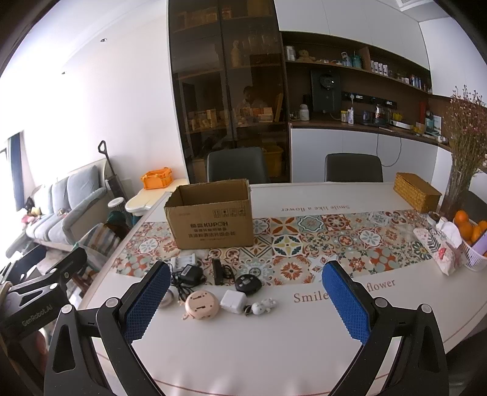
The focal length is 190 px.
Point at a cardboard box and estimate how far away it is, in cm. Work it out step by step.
Location: (207, 215)
Edge pixels: (166, 218), (251, 212)
Apparent size = √((251 − 166)² + (218 − 212)²) = 85 px
Actual size ≈ 22.6 cm
Depth = focal length × actual size / apparent size = 190 × 22.6 / 85 = 50.5 cm
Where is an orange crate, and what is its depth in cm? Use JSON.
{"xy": [154, 179], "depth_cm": 167.2}
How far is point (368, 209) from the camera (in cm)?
63.7
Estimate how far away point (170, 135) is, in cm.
166.6
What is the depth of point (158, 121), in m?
1.595
